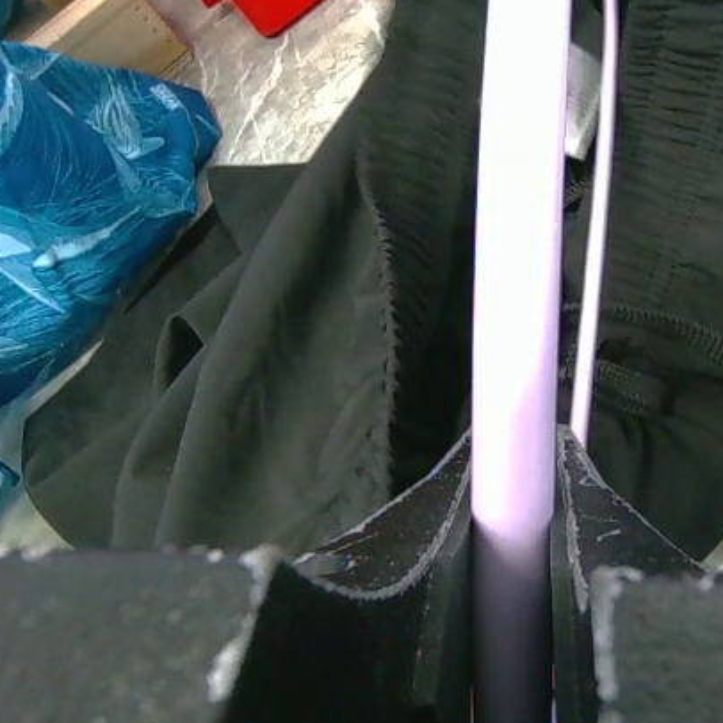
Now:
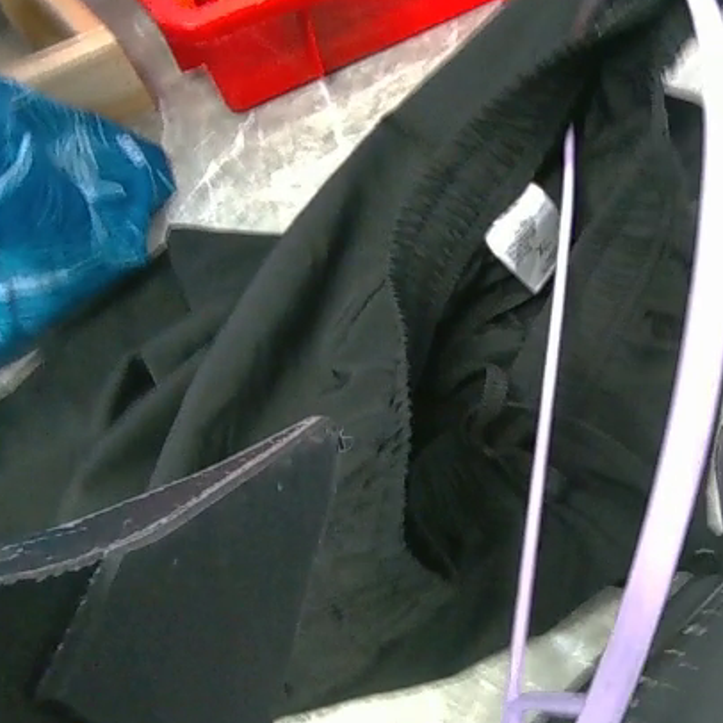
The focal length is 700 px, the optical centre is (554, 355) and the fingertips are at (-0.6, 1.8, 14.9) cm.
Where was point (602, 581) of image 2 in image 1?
out of view
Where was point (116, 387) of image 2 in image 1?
[167, 352]
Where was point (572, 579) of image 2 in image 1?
[697, 506]
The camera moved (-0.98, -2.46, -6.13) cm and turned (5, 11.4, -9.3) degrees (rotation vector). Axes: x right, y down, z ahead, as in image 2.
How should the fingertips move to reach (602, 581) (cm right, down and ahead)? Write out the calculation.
Match in image 1: out of view, so can't triangulate
Depth by eye ≈ 30.7 cm
Right of the camera = (x - centre x) · depth / focal length = (602 - 554) · 30.7 / 700 = 2.1 cm
Down from the camera = (y - centre y) · depth / focal length = (581 - 355) · 30.7 / 700 = 9.9 cm
From the fingertips = (right, down, depth) - fingertips = (2.1, 9.9, 30.7) - (-0.6, 1.8, 14.9) = (2.7, 8.1, 15.8) cm
Between the fingers? no
